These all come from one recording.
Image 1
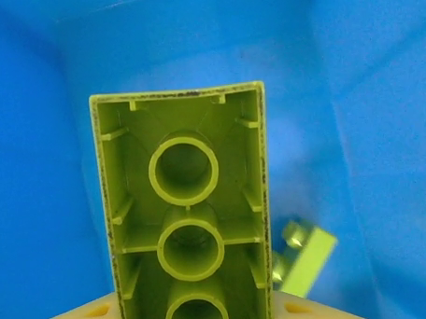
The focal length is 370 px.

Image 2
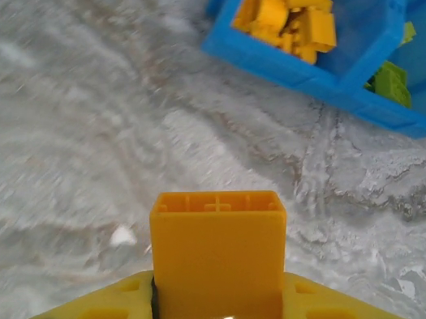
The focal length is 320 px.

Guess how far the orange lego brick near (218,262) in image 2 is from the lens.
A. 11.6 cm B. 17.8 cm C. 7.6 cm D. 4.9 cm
C
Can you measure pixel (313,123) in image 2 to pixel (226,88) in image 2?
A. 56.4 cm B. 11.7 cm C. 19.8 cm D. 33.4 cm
B
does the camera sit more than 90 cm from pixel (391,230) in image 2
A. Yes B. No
B
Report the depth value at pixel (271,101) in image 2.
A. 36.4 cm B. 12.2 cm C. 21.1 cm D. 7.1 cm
A
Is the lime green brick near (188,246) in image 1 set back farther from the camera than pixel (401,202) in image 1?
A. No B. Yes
A
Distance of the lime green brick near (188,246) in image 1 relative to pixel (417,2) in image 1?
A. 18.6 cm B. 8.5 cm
B
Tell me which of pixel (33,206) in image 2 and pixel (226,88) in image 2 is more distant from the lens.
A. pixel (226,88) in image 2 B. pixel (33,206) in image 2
A
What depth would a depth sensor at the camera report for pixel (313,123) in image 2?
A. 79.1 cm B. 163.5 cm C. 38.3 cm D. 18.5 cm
C
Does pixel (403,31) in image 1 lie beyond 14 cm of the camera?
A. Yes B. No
B
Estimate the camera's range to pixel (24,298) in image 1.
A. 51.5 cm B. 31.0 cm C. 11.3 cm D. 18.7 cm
C
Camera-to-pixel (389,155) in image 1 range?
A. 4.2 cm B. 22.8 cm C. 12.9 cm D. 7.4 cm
C
